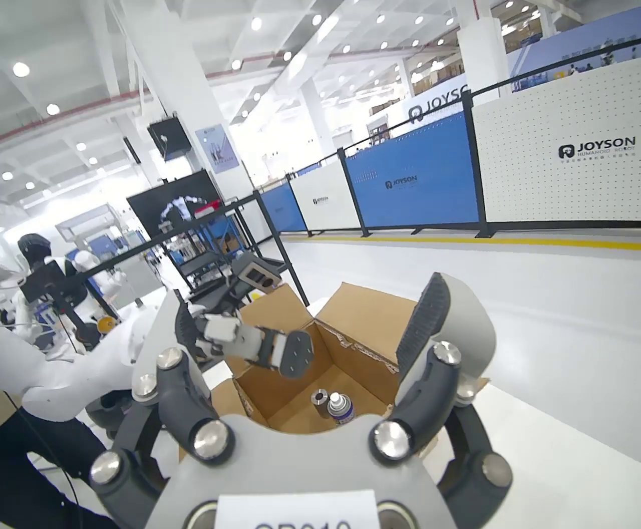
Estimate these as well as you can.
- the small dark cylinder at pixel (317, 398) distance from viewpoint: 509 mm
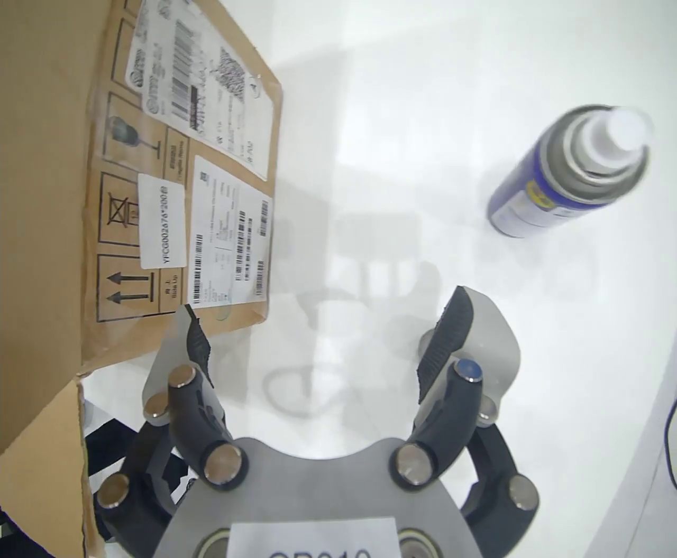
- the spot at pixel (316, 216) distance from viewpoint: 242 mm
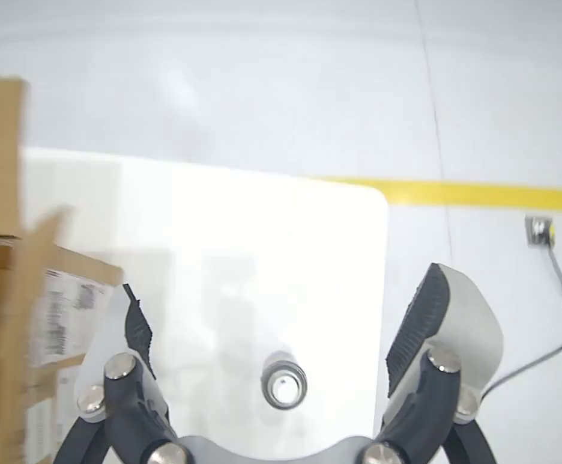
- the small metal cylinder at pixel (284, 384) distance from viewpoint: 241 mm
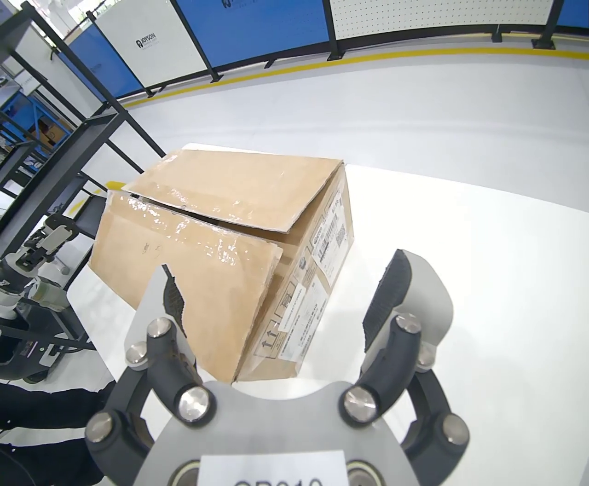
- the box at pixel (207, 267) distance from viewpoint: 211 mm
